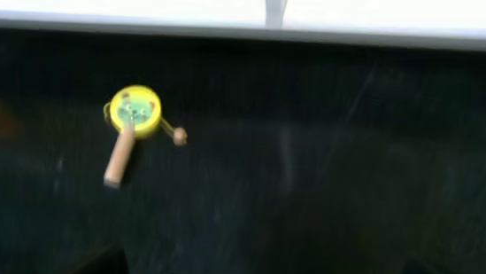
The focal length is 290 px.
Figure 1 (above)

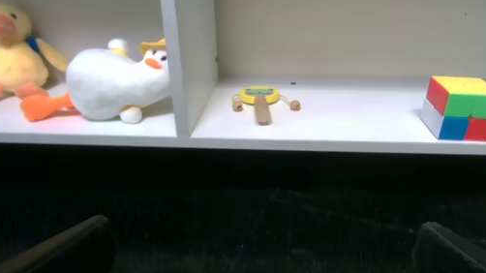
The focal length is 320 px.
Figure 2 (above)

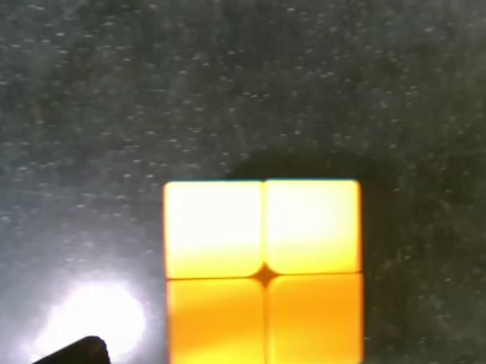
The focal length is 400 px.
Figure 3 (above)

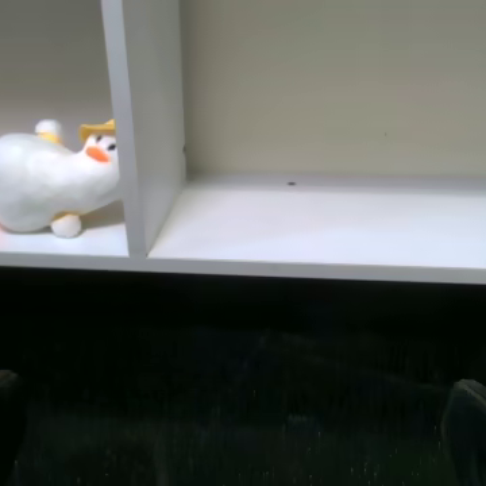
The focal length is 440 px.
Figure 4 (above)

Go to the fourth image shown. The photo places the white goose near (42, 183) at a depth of 320 mm.
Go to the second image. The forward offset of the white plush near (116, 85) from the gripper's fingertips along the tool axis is 224 mm.
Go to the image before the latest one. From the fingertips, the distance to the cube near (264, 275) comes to 21 mm.
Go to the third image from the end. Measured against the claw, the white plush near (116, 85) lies left.
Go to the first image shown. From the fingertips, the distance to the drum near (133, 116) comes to 242 mm.
